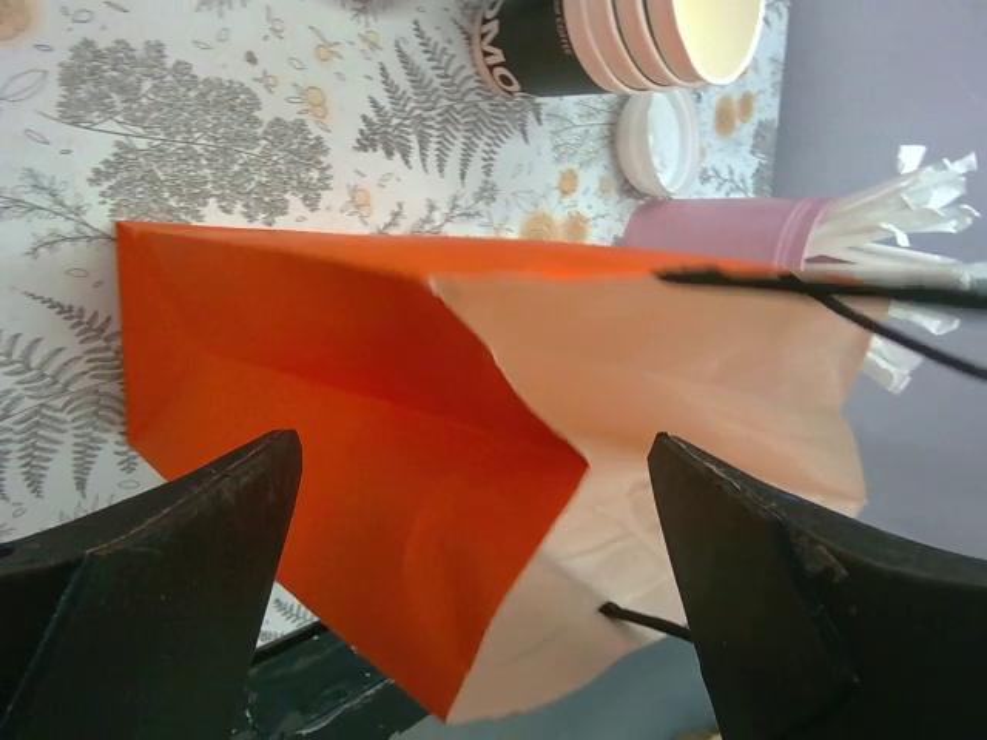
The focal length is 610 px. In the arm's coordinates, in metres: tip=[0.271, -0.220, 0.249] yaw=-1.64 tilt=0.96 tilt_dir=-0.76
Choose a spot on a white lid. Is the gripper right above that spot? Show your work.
White lid: at (659, 124)
Going straight down, the gripper lands at: (185, 347)
Error right in the picture: about 0.367 m
Error up in the picture: about 0.156 m
Picture right, in the arm's axes = (cos(yaw), sin(yaw)) = (cos(-1.64), sin(-1.64)) = (-0.069, -0.998)
Picture up, in the arm's axes = (-sin(yaw), cos(yaw)) = (0.998, -0.069)
Move = error right * picture right + error up * picture up = 0.367 * (-0.069, -0.998) + 0.156 * (0.998, -0.069) = (0.130, -0.377) m
Goal = tip + move = (0.271, -0.220) + (0.130, -0.377) = (0.401, -0.597) m
Length of the move = sqrt(0.130^2 + (-0.377)^2) = 0.399 m
Lined up (within 0.02 m)? 0.399 >= 0.02, so no
